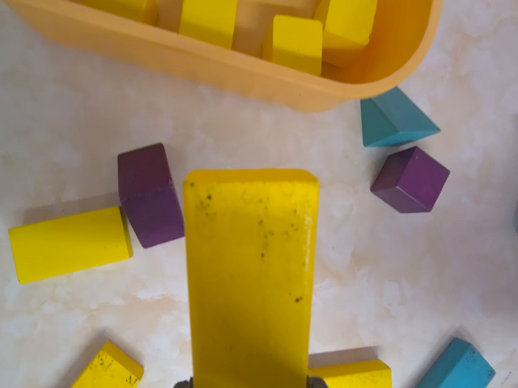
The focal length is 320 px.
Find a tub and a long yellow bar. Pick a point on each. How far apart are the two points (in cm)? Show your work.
Tub: pixel (227, 64), depth ≈ 14.5 cm
Long yellow bar: pixel (250, 269), depth ≈ 7.2 cm
Difference in the image plane ≈ 7.8 cm
Depth difference = 14.5 - 7.2 = 7.3 cm
Distance = sqrt(difference in the image plane^2 + depth difference^2) = sqrt(7.8^2 + 7.3^2) = 10.7 cm
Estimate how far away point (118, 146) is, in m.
0.199
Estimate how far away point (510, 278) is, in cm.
24.5
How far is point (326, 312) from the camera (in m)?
0.220
